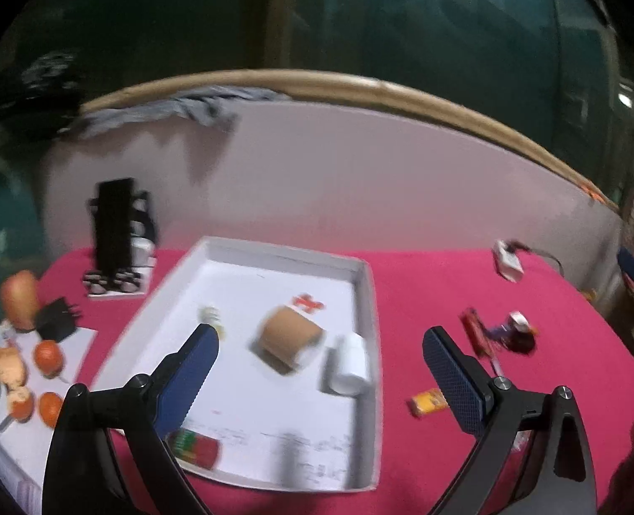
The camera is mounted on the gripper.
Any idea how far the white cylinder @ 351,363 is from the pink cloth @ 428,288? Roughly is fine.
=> About 9 inches
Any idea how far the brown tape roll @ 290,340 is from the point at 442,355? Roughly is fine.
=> About 7 inches
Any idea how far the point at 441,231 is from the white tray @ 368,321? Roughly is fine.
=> About 12 inches
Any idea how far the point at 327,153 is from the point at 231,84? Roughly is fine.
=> About 7 inches
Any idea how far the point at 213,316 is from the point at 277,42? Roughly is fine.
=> About 18 inches
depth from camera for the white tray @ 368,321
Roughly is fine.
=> About 11 inches
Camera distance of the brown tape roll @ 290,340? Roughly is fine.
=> About 9 inches
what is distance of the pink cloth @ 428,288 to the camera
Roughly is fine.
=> About 15 inches
